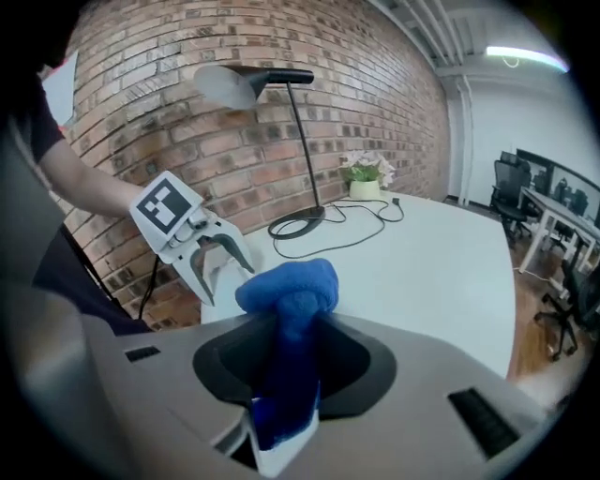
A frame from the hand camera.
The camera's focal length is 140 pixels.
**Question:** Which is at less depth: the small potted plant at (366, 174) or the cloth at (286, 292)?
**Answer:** Looks like the cloth.

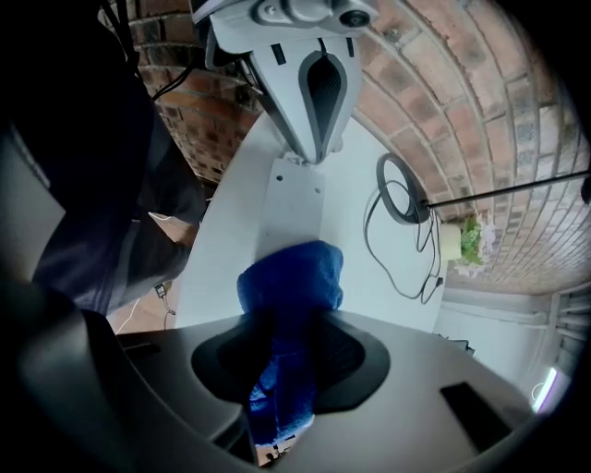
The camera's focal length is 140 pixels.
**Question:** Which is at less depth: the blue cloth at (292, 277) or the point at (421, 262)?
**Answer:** Looks like the blue cloth at (292, 277).

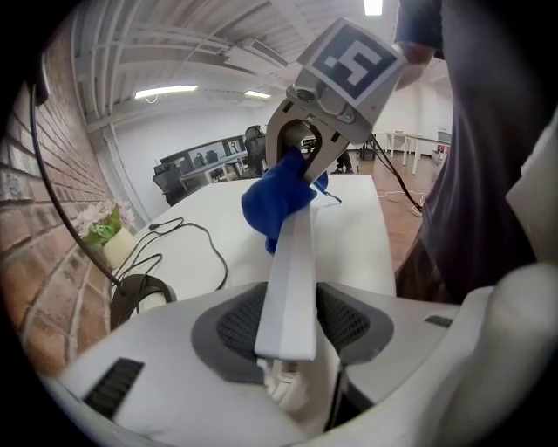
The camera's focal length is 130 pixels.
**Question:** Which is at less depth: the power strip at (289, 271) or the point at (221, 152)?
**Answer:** Looks like the power strip at (289, 271).

